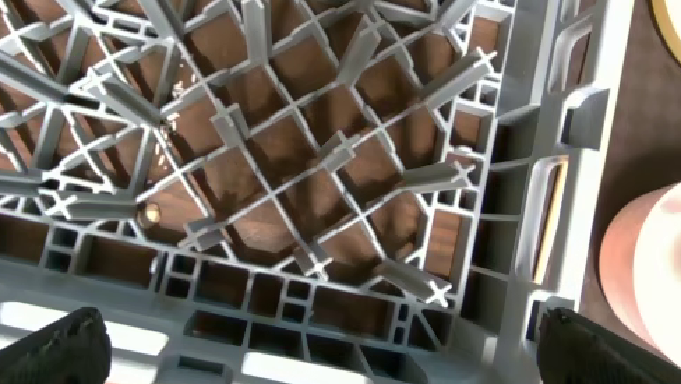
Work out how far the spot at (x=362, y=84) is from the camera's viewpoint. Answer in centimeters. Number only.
28.5
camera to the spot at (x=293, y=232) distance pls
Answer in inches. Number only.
10.6
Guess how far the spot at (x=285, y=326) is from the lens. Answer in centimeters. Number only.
26.1
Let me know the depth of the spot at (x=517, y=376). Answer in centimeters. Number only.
21.8
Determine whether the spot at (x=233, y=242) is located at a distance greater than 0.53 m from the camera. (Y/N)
N
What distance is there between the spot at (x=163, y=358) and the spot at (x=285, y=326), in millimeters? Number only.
87
